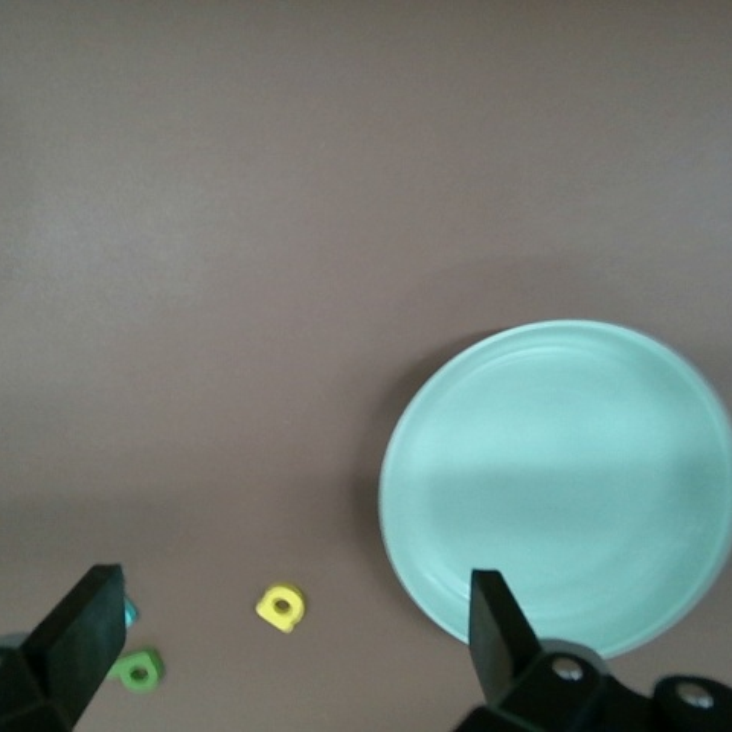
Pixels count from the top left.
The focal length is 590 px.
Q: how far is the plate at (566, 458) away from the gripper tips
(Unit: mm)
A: 230 millimetres
